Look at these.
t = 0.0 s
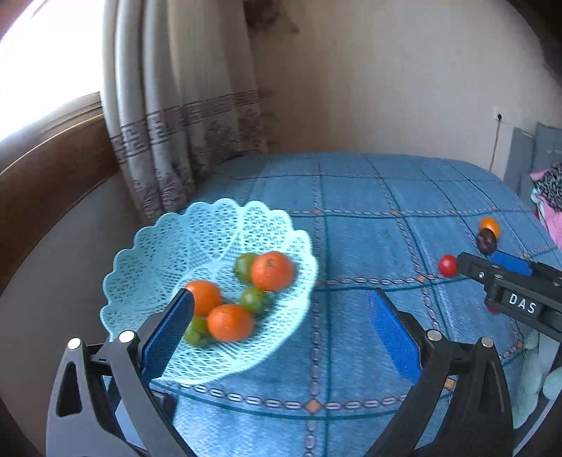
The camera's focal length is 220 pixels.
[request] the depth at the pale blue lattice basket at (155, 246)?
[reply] 238mm
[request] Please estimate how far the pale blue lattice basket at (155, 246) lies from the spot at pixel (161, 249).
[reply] 9mm
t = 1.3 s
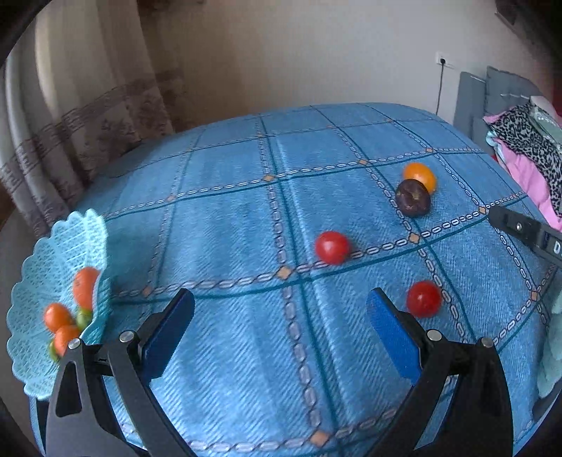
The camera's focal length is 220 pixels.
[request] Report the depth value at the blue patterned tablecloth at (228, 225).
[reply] 210mm
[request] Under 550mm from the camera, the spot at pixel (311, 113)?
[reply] yes
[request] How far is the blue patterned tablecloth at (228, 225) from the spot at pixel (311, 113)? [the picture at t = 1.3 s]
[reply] 337mm
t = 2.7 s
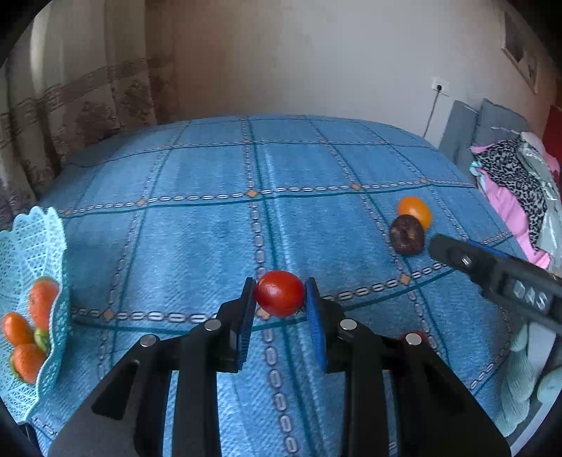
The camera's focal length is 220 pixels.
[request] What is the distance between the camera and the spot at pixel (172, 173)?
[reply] 241mm
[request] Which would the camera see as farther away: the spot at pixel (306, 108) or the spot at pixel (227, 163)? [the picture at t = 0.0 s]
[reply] the spot at pixel (306, 108)
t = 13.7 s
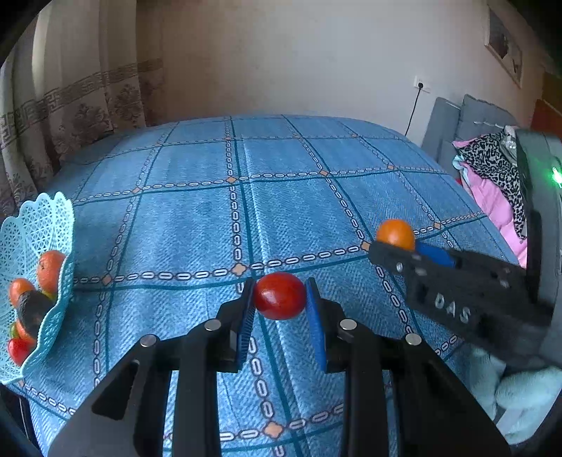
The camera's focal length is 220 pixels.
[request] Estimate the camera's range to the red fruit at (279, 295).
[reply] 107mm
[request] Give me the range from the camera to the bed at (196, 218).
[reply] 212mm
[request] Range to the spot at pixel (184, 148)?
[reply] 309mm
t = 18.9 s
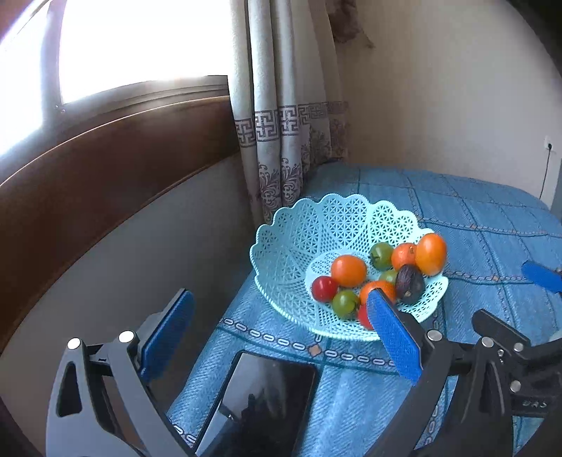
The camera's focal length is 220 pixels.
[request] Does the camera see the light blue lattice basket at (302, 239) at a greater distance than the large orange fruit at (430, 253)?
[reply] yes
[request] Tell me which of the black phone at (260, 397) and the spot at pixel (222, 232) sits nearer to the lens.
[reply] the black phone at (260, 397)
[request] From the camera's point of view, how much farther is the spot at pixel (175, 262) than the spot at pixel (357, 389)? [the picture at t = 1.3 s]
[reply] 79mm
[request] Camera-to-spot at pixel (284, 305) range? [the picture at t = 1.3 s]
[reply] 153mm
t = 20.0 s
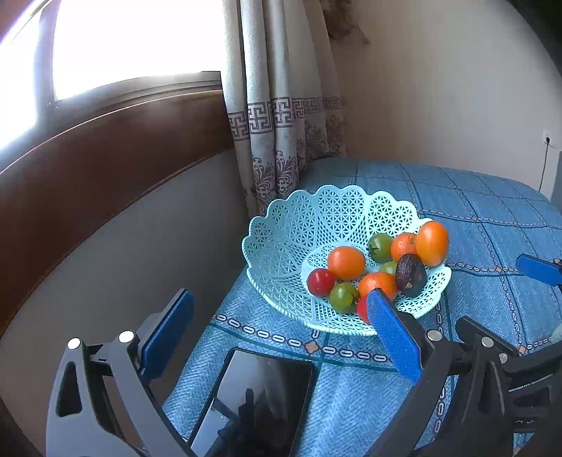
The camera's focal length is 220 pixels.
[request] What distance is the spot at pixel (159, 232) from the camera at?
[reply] 258mm
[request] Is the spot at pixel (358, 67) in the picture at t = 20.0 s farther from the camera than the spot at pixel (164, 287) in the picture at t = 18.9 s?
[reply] yes
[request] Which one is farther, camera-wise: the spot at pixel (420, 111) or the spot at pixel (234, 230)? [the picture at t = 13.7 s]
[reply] the spot at pixel (420, 111)
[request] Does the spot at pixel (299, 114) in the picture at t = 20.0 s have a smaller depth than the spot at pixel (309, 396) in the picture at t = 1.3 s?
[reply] no
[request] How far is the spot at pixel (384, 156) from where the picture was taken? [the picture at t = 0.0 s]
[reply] 498mm
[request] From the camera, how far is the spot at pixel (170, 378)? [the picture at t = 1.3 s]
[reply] 114mm
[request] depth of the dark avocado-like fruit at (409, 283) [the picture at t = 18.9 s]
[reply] 169mm
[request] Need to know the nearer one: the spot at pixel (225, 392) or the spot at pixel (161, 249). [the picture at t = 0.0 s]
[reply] the spot at pixel (225, 392)
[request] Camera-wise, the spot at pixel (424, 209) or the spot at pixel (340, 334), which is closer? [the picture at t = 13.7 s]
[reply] the spot at pixel (340, 334)
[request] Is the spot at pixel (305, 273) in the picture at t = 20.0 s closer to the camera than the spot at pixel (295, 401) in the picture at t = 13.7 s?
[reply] no
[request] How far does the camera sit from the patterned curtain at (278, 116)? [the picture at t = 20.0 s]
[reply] 299mm
